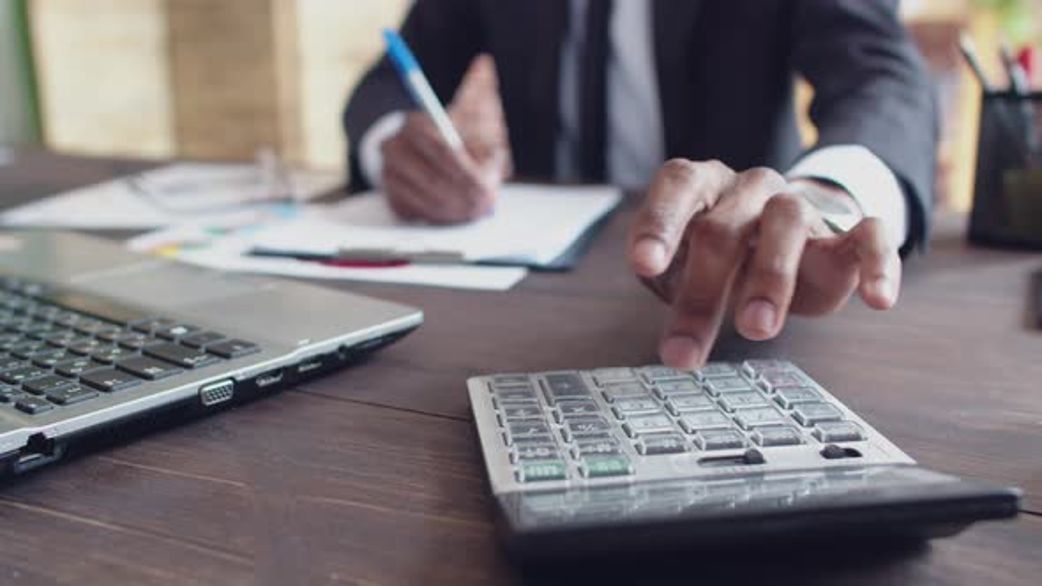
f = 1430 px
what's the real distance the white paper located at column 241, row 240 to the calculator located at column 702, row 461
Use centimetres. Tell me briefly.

approx 39.6 cm

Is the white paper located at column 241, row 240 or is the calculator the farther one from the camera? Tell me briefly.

The white paper, I'd say.

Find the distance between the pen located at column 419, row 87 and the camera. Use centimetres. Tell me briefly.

Looks like 83.9 cm.

